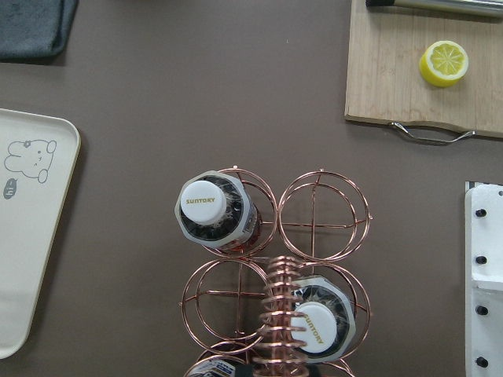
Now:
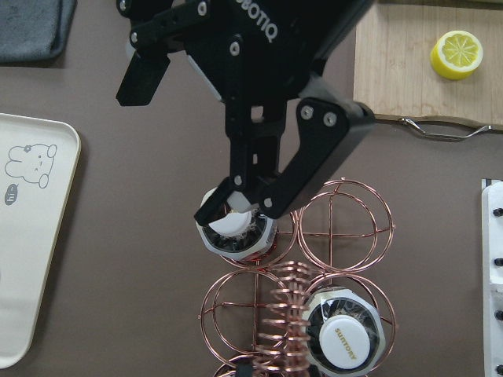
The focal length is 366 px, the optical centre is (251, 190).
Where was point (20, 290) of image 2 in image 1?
[18, 283]
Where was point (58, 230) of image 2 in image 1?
[57, 224]
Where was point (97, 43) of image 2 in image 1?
[97, 42]
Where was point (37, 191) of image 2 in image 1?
[36, 185]
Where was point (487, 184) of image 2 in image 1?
[470, 186]
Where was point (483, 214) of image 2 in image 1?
[466, 215]
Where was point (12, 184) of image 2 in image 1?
[11, 179]
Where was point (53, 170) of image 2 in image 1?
[52, 165]
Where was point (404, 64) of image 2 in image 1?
[394, 70]
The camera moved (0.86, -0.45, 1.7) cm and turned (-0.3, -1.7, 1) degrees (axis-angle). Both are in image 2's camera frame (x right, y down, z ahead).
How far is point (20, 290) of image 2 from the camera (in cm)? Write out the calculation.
Same point in image 1: (18, 283)
Lens distortion: small
Corrected for the turn = (18, 283) rotated by (0.3, 1.7, -1) degrees = (35, 283)
Parallax in x = 35 - 20 = 15 px
Pixels from centre = 35 - 251 = -216 px
Depth = (focal length · move right - pixels from centre · move ahead) / parallax = (366 · 0.86 - (-216) · 1.7) / 15 = (314.76 - (-367.2)) / 15 = 681.96 / 15 = 45.5 cm
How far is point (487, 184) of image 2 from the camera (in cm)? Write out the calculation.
Same point in image 1: (470, 186)
Lens distortion: small
Corrected for the turn = (470, 186) rotated by (0.3, 1.7, -1) degrees = (485, 180)
Parallax in y = 180 - 184 = -4 px, too small to triangulate
Estimated depth ≈ 46.6 cm
